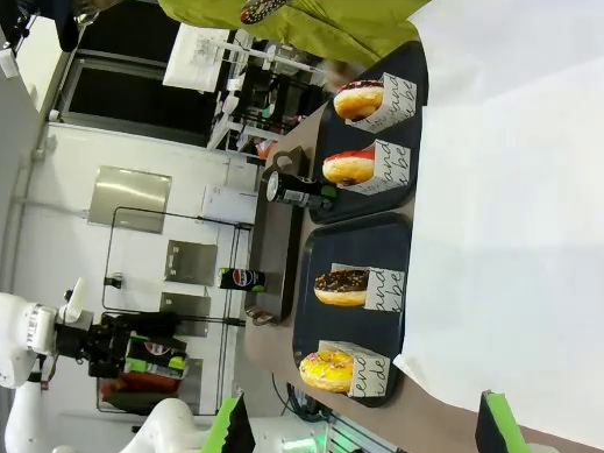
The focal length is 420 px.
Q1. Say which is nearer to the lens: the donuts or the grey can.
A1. The donuts.

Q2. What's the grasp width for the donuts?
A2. 5 cm.

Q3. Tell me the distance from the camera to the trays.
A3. 67 cm.

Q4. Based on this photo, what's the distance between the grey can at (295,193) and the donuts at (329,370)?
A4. 30 cm.

